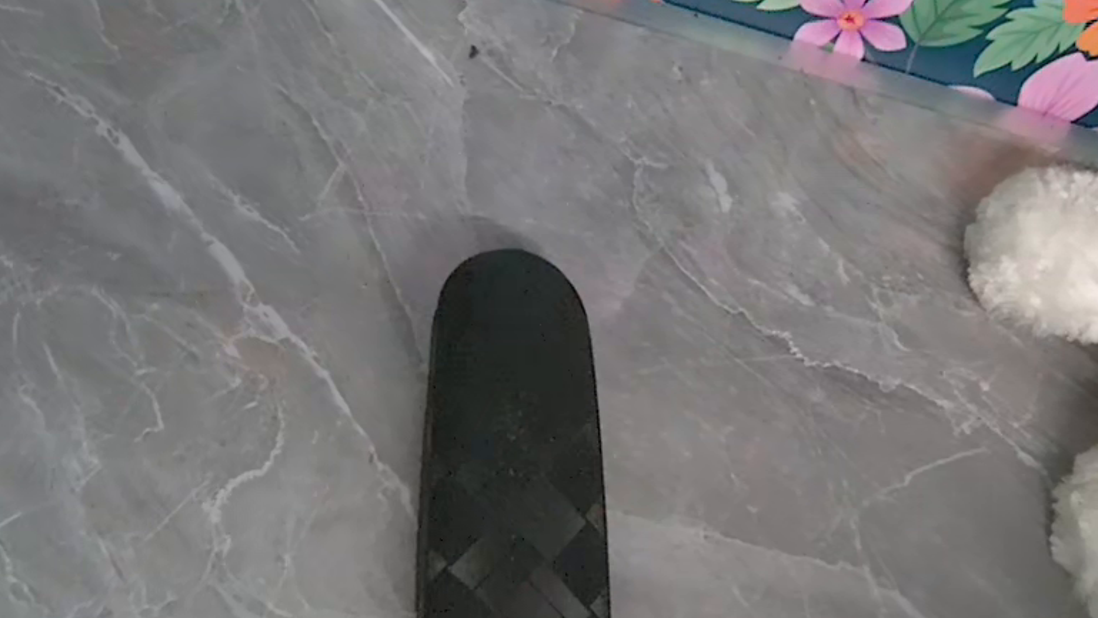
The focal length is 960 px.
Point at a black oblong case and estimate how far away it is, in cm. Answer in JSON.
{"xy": [509, 467], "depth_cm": 31.2}
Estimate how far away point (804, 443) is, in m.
0.383
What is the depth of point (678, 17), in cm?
47.6
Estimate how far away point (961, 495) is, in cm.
38.9
